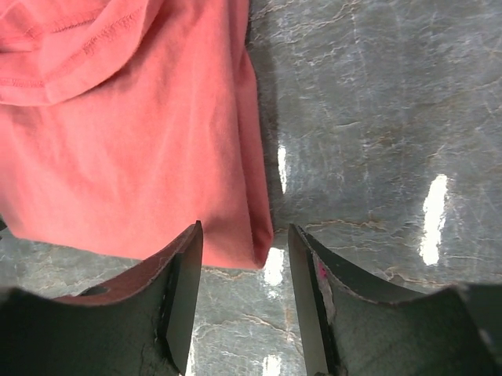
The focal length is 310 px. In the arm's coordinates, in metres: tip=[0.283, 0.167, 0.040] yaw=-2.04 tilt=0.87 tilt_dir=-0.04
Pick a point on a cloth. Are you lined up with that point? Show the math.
Cloth: pixel (131, 141)
Where the gripper would land if lowered straight down: (245, 231)
Error right in the picture ≈ -0.066 m
Error up in the picture ≈ 0.045 m
Picture right, in the arm's axes = (cos(yaw), sin(yaw)) = (cos(-2.04), sin(-2.04)) = (-0.452, -0.892)
Picture up, in the arm's axes = (-sin(yaw), cos(yaw)) = (0.892, -0.452)
Move = error right × picture right + error up × picture up = -0.066 × (-0.452, -0.892) + 0.045 × (0.892, -0.452) = (0.070, 0.039) m
New position = tip + move = (0.283, 0.167) + (0.070, 0.039) = (0.353, 0.206) m
Distance to move = √(0.070² + 0.039²) = 0.080 m
Lined up (within 0.02 m)? 0.080 ≥ 0.02, so no
